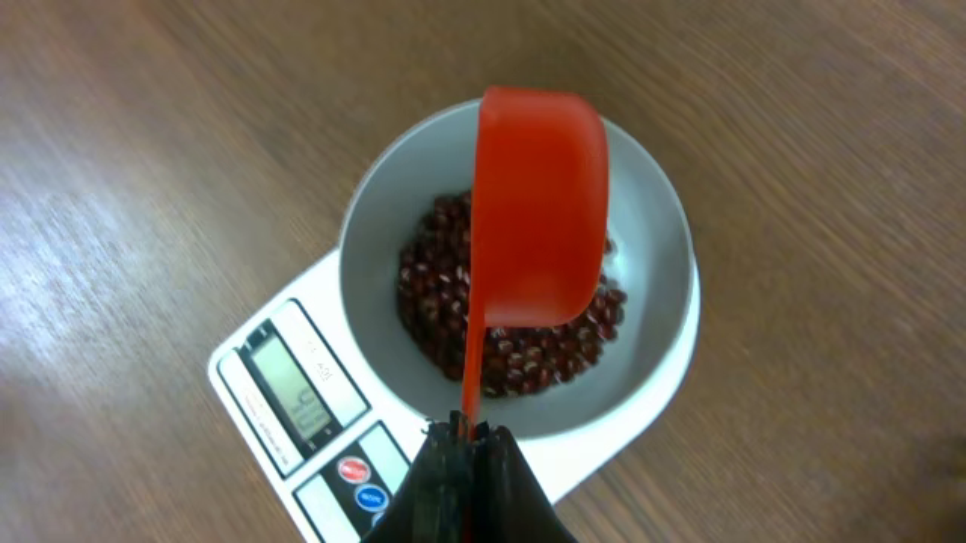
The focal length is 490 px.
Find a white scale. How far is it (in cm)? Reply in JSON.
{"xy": [329, 430], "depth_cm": 22.6}
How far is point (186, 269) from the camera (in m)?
0.274
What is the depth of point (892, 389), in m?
0.222
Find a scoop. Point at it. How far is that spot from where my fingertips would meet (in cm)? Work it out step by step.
Where the fingertips would meet: pixel (477, 451), depth ≈ 9.5 cm
Scoop: pixel (538, 219), depth ≈ 10.3 cm
Forward = object depth - fingertip depth = 10.3 - 9.5 = 0.8 cm
Right of the fingertips ≈ 1.3 cm
Down from the fingertips ≈ -4.6 cm
Straight-line distance = √(forward² + right² + down²) = √(0.8² + 1.3² + (-4.6)²) = 4.8 cm
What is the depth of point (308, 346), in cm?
23.4
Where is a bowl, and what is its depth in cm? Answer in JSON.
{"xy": [420, 171], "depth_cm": 19.3}
